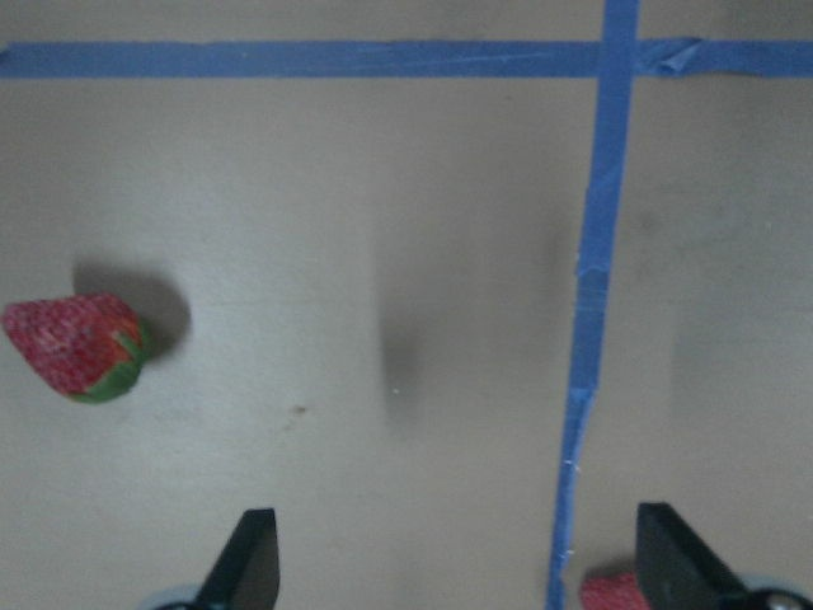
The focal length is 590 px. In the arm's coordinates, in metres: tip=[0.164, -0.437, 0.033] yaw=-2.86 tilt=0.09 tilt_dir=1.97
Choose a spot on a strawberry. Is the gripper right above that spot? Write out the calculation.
Strawberry: at (83, 342)
Spot straight below the gripper: (444, 454)
Error right in the image ≈ -0.100 m
Error up in the image ≈ 0.050 m
Image right, in the arm's axes = (cos(yaw), sin(yaw)) = (cos(-2.86), sin(-2.86)) = (-0.961, -0.278)
Image up, in the arm's axes = (-sin(yaw), cos(yaw)) = (0.278, -0.961)
Move = error right · image right + error up · image up = -0.100 · (-0.961, -0.278) + 0.050 · (0.278, -0.961) = (0.110, -0.020) m
Target = tip + move = (0.164, -0.437) + (0.110, -0.020) = (0.274, -0.457) m
Length of the move = √(0.110² + (-0.020)²) = 0.112 m
Lined up (within 0.02 m)? 0.112 ≥ 0.02, so no
